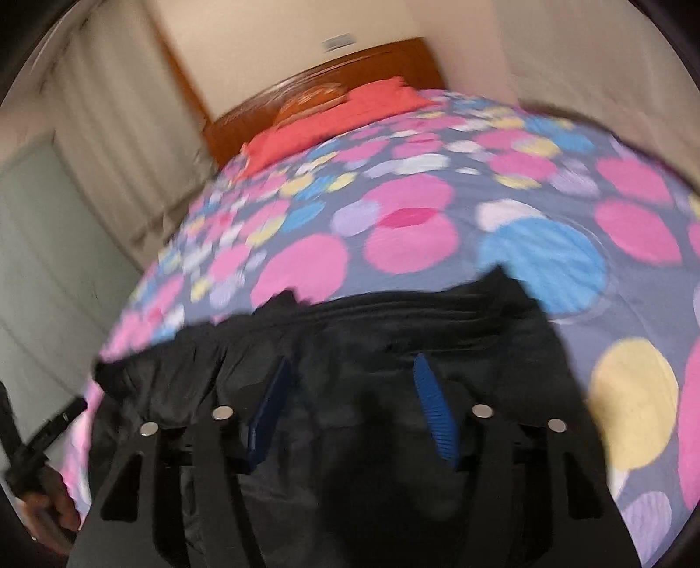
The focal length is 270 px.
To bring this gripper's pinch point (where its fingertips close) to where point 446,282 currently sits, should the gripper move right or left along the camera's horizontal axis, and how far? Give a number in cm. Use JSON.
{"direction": "right", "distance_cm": 9.1}

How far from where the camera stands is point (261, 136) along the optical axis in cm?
123.7

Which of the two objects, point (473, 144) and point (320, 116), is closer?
point (473, 144)

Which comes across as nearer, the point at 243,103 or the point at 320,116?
the point at 320,116

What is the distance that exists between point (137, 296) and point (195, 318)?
1.720 ft

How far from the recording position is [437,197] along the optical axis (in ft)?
1.194

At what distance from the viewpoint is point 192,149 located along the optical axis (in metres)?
1.316

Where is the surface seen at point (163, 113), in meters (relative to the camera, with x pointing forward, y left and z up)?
(1.083, 1.206, 1.146)

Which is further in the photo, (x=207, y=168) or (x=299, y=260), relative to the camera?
(x=207, y=168)

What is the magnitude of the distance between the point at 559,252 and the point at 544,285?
0.053 m

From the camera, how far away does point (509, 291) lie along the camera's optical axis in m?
0.168

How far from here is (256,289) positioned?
1.269 feet

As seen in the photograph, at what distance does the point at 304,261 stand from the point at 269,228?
0.653ft

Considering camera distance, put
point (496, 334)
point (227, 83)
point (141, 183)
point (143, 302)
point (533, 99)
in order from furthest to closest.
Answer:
point (141, 183) → point (227, 83) → point (143, 302) → point (533, 99) → point (496, 334)

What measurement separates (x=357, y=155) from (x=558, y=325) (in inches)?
24.99

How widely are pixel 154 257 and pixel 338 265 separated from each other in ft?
7.870

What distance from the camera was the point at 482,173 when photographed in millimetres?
370

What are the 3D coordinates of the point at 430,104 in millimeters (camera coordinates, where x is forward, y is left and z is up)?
(867, -316, 776)

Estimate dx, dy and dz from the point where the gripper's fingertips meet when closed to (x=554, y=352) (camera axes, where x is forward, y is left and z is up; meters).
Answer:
(0.007, -0.130, -0.002)

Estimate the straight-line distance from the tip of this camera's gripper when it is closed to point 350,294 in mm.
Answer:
176

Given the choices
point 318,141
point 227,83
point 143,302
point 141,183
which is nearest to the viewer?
point 143,302

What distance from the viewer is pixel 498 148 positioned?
420 millimetres

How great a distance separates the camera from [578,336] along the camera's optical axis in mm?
160

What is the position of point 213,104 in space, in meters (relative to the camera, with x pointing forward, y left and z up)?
(1.208, 0.885, 1.196)

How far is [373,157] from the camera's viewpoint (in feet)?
1.929

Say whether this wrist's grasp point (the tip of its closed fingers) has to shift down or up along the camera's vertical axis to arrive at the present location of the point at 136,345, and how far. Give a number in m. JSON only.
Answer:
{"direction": "down", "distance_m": 0.081}

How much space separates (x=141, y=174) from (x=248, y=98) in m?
0.938
